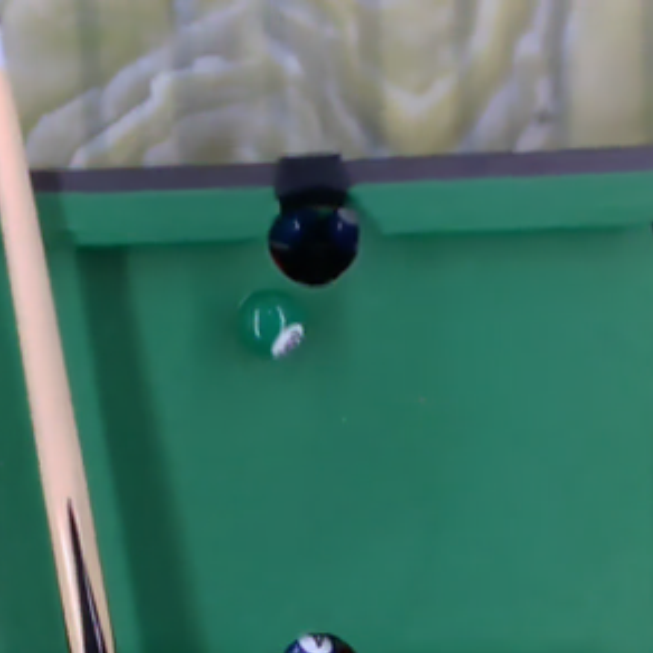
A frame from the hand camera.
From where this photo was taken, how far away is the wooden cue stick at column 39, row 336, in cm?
36.4 centimetres
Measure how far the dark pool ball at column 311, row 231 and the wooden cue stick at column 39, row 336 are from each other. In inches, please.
4.8 inches
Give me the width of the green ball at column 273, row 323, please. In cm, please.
2.3 centimetres
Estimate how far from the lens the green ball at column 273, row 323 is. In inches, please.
14.6 inches
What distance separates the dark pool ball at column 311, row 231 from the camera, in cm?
41.3 centimetres
